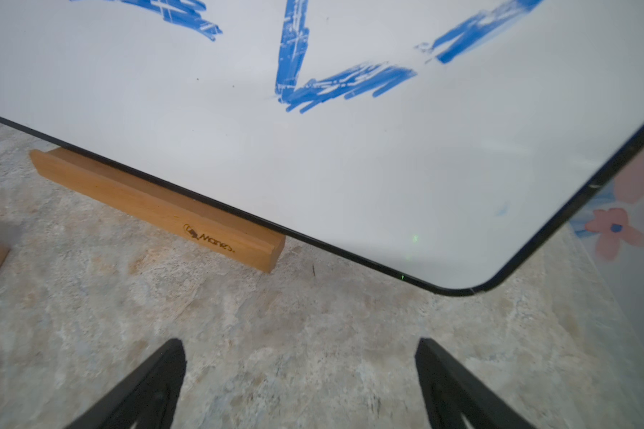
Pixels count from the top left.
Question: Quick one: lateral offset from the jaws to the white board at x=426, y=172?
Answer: 2.2 inches to the right

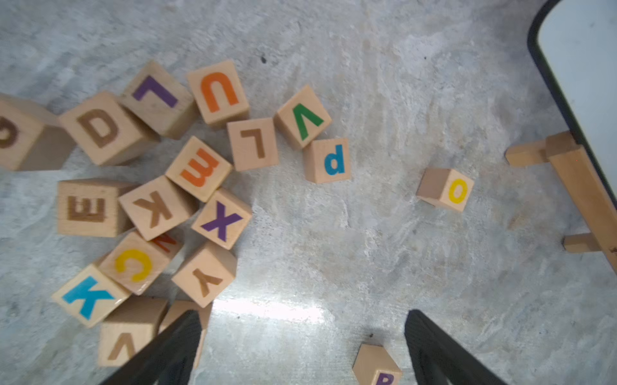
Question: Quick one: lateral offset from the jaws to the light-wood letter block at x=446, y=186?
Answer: 4.9 inches to the right

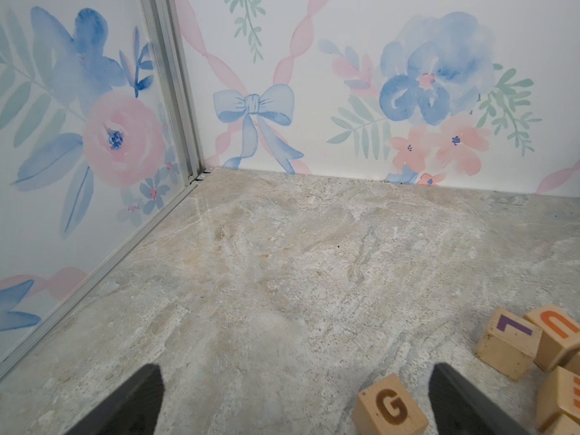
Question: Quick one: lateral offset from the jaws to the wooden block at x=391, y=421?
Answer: 2.1 inches to the right

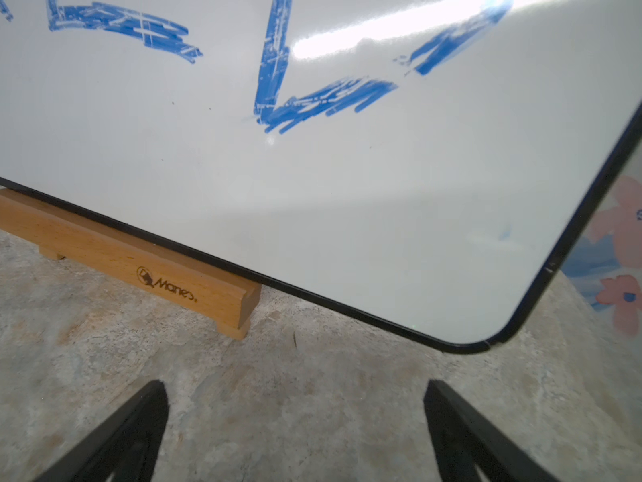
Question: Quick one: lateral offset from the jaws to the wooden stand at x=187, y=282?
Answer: 2.3 inches to the left

